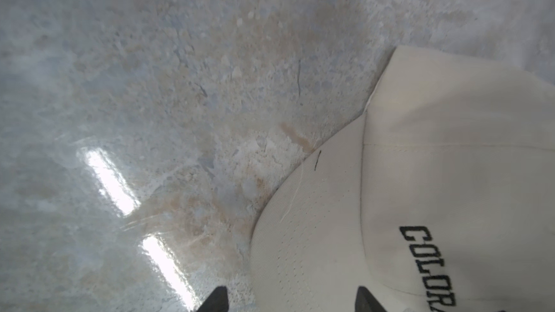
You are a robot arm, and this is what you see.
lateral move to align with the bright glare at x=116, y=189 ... 3 inches left.
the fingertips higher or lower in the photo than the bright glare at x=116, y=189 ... Lower.
